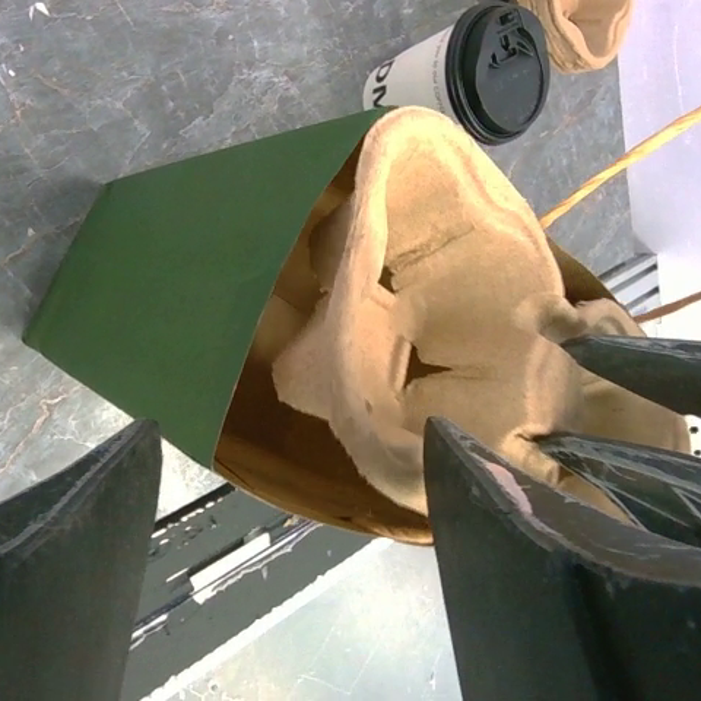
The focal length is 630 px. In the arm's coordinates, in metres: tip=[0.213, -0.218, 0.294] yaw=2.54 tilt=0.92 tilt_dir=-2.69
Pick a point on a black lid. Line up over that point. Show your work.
Black lid: pixel (495, 51)
Where the gripper would land: (78, 353)
Gap right in the picture ~ 0.263 m
Gap up in the picture ~ 0.179 m
Picture right, in the arm's axes = (cos(yaw), sin(yaw)) = (cos(2.54), sin(2.54)) = (-0.824, 0.566)
Picture up, in the arm's axes = (-sin(yaw), cos(yaw)) = (-0.566, -0.824)
Move = gap right * picture right + gap up * picture up = 0.263 * (-0.824, 0.566) + 0.179 * (-0.566, -0.824) = (-0.318, 0.001) m
Target = tip + move = (0.213, -0.218) + (-0.318, 0.001) = (-0.105, -0.217) m
Length of the move = sqrt((-0.318)**2 + 0.001**2) = 0.318 m
Lined up to begin with (within 0.02 m)? 0.318 >= 0.02, so no
